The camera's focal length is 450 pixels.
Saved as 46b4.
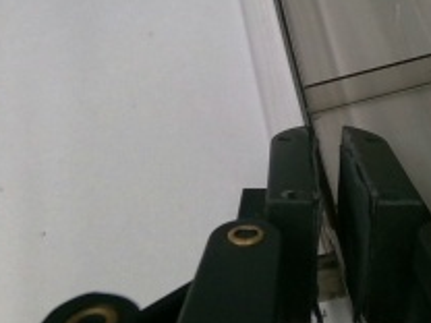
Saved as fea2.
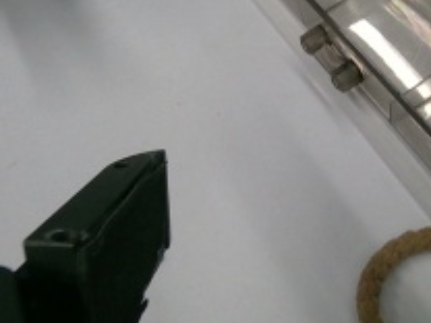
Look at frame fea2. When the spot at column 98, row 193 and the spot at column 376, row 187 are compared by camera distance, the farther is the spot at column 376, row 187.
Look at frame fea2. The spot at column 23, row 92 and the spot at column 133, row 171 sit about 20.4 cm from each other.
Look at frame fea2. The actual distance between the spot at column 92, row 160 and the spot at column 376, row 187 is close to 13.5 cm.
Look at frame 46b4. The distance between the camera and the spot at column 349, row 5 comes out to 14.4 cm.
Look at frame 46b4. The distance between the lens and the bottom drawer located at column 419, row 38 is 12.4 cm.
